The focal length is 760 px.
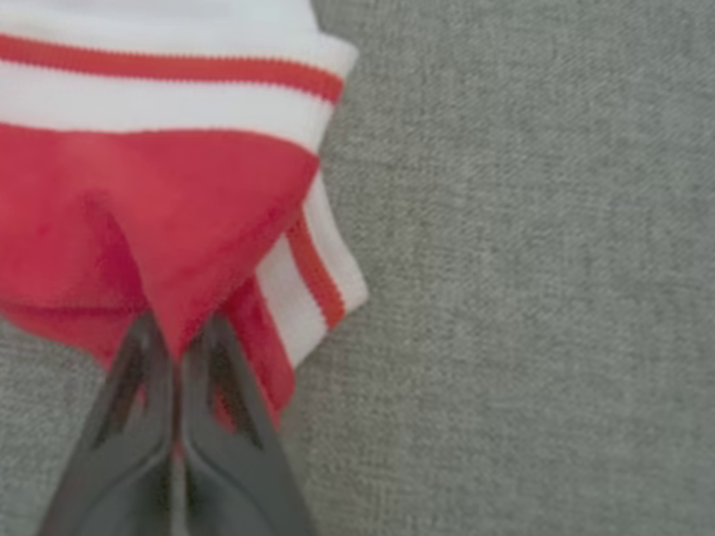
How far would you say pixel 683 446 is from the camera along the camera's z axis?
114 mm

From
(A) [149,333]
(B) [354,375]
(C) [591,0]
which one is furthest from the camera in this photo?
(C) [591,0]

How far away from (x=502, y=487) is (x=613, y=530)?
0.60 inches

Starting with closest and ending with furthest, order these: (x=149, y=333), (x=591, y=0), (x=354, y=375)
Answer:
(x=149, y=333) → (x=354, y=375) → (x=591, y=0)

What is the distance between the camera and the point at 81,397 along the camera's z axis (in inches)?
4.02

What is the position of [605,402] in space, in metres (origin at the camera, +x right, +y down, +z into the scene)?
(0.034, 0.019, 0.114)

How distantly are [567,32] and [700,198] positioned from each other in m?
0.035

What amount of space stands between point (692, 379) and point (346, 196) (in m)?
0.055

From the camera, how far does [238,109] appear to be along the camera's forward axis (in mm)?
97

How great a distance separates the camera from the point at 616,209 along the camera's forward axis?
4.94 inches

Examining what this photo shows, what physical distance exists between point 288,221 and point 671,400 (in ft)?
0.199

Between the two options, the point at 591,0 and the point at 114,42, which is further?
the point at 591,0

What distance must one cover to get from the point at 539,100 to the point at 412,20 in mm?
25

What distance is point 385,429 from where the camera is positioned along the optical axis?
0.354ft

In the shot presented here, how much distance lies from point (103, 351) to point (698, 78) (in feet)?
0.354

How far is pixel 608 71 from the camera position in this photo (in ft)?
0.445

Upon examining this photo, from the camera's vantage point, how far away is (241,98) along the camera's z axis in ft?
0.320

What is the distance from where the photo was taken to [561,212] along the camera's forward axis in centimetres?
12.4

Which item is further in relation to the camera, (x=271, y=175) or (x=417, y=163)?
(x=417, y=163)

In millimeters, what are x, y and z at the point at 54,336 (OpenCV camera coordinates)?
(-43, 10, 101)

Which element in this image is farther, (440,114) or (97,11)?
(440,114)

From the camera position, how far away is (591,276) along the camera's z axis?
0.121 meters

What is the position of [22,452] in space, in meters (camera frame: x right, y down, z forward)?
(-0.046, 0.026, 0.099)
